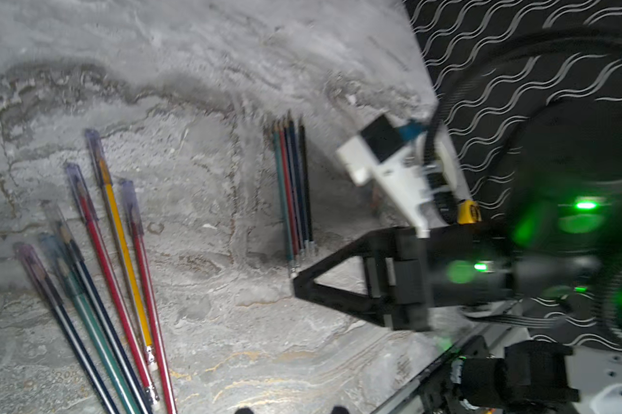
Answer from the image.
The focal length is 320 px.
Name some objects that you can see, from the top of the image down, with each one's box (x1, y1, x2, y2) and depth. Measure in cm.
yellow pencil: [85, 129, 158, 403], 27.3 cm
red pencil: [66, 163, 158, 404], 26.1 cm

